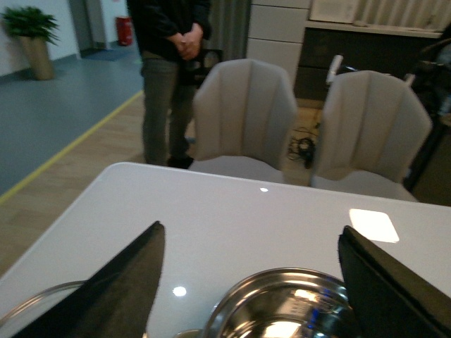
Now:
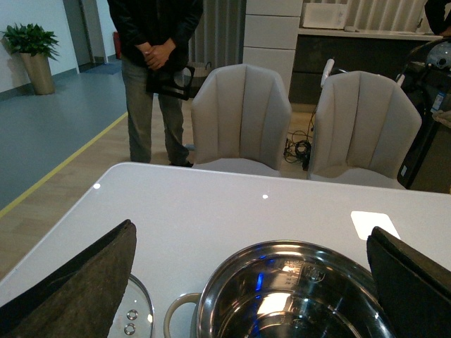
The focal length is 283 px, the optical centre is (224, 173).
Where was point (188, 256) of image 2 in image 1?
[188, 270]
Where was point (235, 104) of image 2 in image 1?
[239, 100]
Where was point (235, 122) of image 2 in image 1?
[238, 119]
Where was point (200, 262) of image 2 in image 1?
[200, 277]
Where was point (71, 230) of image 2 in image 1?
[65, 236]
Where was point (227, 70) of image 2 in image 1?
[232, 64]
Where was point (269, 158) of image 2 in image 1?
[272, 157]
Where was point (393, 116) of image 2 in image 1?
[402, 119]
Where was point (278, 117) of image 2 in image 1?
[283, 116]
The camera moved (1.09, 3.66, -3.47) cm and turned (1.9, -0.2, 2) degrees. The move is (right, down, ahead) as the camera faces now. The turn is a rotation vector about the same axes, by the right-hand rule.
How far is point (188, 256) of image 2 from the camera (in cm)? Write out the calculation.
Same point in image 1: (188, 270)
Lens distortion: small
Without the rotation = (188, 270) rotated by (-1.9, 0.2, -2) degrees = (192, 282)
Shift in y = 282 - 256 = 26 px
Pixels from centre = 282 - 173 = 109 px
Depth = (focal length * move down - pixels from centre * move ahead) / shift = (283 * 3.66 - 109 * (-3.47)) / 26 = (1035.78 - (-378.23)) / 26 = 1414.01 / 26 = 54.4 cm
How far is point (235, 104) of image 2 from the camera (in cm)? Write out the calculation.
Same point in image 1: (239, 100)
Lens distortion: small
Without the rotation = (239, 100) rotated by (-1.9, 0.2, -2) degrees = (237, 109)
Shift in y = 109 - 104 = 5 px, too small to triangulate
Estimated depth ≈ 142.0 cm
